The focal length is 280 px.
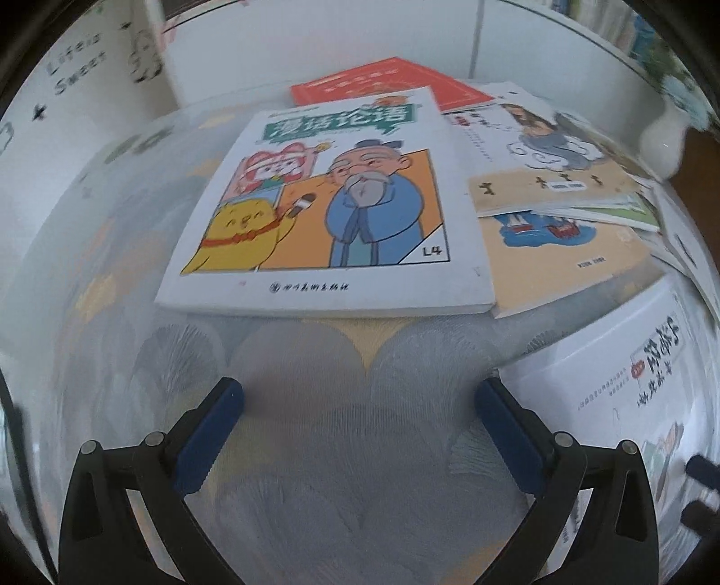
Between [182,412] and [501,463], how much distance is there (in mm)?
146

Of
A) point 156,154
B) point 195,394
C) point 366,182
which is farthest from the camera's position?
point 156,154

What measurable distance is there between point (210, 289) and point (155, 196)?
14.9 centimetres

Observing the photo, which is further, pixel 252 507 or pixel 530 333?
pixel 530 333

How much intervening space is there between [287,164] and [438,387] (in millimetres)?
162

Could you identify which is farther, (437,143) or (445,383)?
(437,143)

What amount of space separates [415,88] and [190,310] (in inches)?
10.90

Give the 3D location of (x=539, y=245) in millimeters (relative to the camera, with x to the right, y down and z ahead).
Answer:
(102, -31, 128)

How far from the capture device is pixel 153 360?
11.1 centimetres

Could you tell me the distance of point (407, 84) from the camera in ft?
0.731

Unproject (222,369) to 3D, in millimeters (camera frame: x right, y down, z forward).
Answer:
(-65, 33, 119)

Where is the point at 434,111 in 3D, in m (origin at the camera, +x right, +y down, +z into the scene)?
(0.060, -0.148, 0.173)

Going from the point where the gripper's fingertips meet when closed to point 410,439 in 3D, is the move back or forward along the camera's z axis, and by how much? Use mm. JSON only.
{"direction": "back", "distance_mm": 29}

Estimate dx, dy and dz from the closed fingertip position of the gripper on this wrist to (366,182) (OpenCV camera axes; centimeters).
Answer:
(0.6, -10.1, 1.5)

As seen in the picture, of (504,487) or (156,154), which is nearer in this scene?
(504,487)

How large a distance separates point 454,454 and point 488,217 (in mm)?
121

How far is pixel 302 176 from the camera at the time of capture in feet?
0.513

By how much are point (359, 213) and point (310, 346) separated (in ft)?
0.227

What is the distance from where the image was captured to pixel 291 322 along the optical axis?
129mm

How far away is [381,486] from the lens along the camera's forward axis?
3.66 inches

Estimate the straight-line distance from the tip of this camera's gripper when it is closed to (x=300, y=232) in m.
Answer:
0.075

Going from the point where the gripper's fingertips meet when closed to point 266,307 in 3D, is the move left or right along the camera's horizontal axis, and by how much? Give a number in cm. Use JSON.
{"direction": "left", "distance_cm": 4.0}

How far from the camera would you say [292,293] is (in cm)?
12.0

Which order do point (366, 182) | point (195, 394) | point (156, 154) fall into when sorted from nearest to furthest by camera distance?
point (195, 394), point (366, 182), point (156, 154)

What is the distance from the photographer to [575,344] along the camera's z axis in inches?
4.25

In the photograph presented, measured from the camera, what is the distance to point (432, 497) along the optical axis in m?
0.087

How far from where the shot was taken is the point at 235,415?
0.097m
